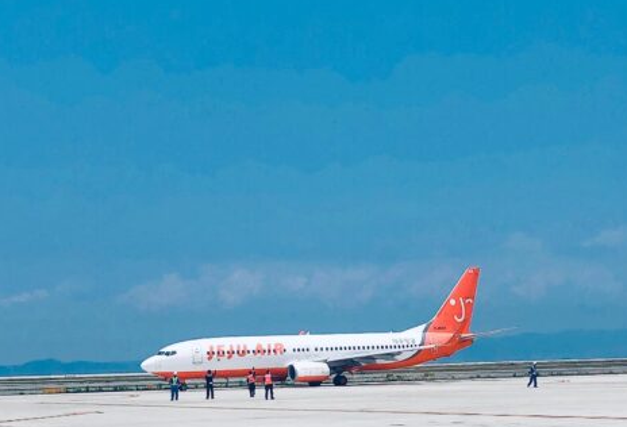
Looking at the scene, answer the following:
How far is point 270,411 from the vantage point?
53.8 meters

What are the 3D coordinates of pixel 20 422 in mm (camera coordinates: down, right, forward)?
(8621, -12059, 49898)

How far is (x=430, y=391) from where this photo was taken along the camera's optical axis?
236 ft

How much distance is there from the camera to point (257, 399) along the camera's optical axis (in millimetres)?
68337

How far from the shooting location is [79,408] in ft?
201

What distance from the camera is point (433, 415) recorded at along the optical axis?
151 ft

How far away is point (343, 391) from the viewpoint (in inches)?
3093

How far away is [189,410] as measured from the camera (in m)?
57.5

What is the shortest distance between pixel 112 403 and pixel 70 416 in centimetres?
1416

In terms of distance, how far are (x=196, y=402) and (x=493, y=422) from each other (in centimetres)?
2894

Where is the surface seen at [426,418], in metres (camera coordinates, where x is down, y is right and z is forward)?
(7.63, 4.20, 44.46)

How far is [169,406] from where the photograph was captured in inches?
2461

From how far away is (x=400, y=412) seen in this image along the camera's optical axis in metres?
48.9

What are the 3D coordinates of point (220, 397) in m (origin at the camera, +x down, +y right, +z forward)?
(11.06, -5.54, 72.05)
